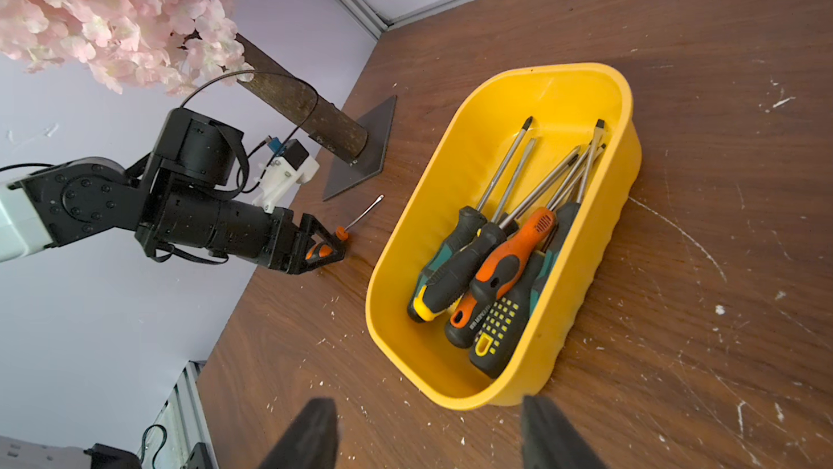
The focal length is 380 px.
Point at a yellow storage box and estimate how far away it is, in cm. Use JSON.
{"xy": [571, 96], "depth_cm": 31.7}
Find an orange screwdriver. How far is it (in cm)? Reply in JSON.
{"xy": [323, 250], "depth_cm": 51.2}
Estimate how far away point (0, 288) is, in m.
0.562
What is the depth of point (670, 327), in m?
0.234
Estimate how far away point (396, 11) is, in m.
0.772
